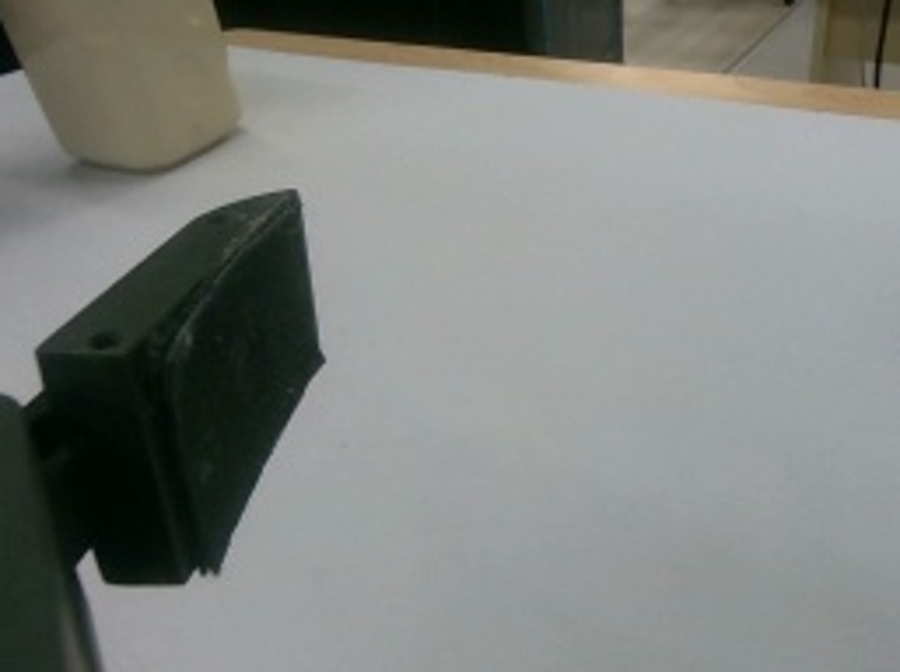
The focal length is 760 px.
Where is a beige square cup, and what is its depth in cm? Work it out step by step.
Pixel: (113, 15)
Opposite edges: (29, 83), (215, 21)
Apparent size = √((215 − 29)² + (83 − 21)²) = 196 px
Physical size ≈ 10.0 cm
Distance from the camera = focal length × physical size / apparent size = 760 × 10.0 / 196 = 38.8 cm
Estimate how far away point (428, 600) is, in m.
0.185
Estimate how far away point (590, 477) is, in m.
0.214
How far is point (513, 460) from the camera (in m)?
0.222
